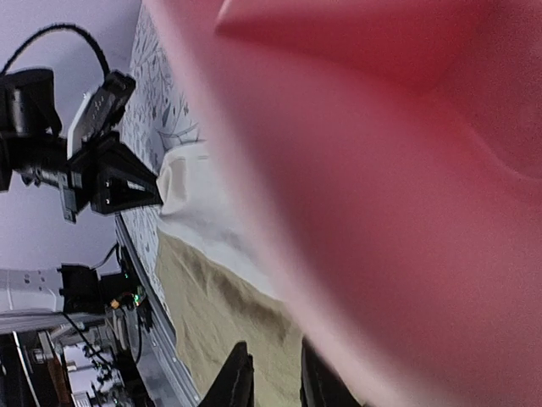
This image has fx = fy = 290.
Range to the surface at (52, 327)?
Around 59.3 cm.
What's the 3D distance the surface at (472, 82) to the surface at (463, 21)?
~2.2 cm
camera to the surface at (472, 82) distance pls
Approximately 7.9 cm.
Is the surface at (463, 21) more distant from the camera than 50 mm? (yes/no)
yes
